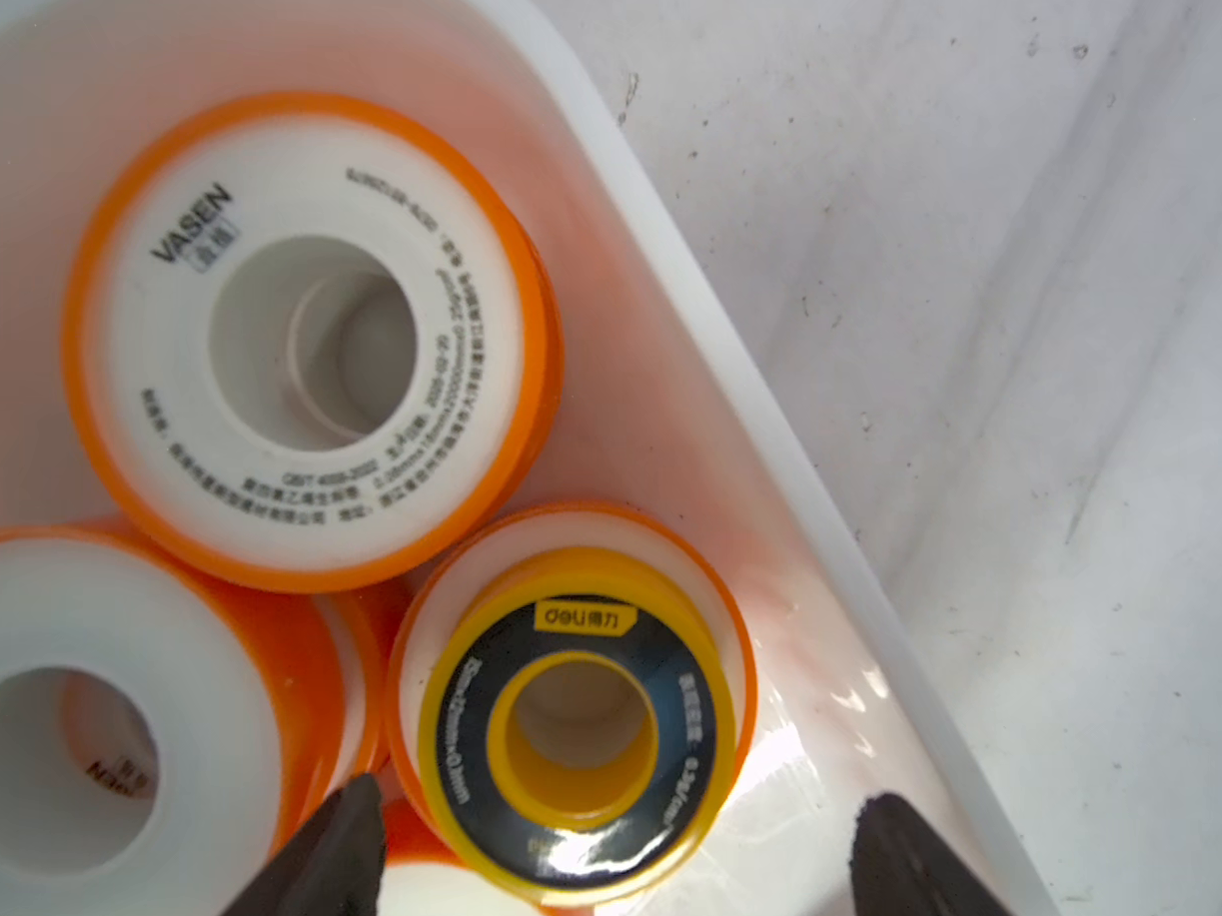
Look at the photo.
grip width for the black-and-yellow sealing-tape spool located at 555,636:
2.1 inches.
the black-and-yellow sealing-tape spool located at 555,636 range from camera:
4.5 inches.
